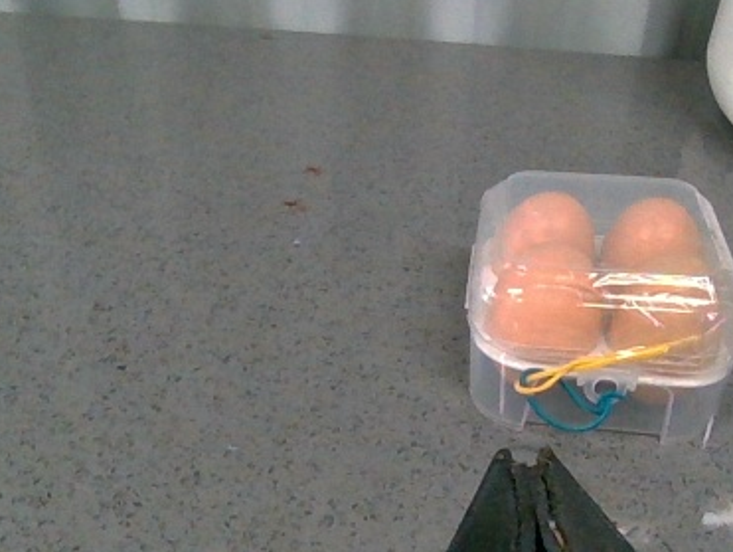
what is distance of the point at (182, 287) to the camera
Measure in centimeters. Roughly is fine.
38 centimeters

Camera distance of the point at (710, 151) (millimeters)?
521 millimeters

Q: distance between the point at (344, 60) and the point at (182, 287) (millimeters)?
363 millimeters

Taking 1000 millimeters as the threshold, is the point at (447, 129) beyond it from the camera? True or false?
False

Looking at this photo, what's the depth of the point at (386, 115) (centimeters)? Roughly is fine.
57 centimeters

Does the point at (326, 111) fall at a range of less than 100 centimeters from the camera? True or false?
True

